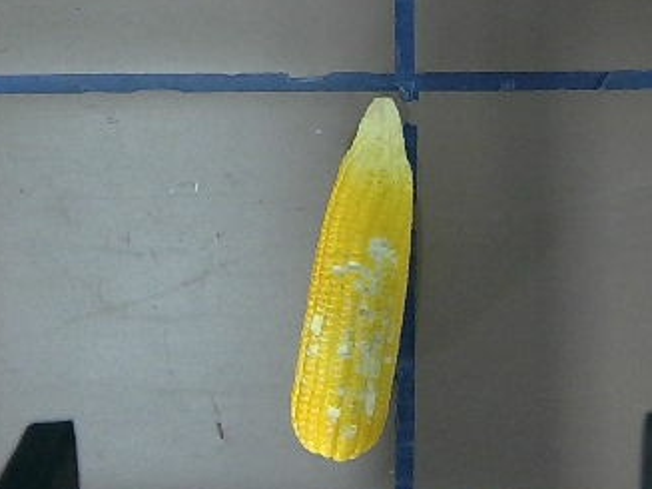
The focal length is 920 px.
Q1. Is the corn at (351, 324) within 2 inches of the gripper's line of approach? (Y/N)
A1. N

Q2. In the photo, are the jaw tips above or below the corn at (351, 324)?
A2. below

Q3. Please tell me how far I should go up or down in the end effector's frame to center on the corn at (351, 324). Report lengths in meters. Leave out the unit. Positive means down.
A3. 0.084

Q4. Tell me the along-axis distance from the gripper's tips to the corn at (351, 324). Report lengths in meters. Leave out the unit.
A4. 0.292

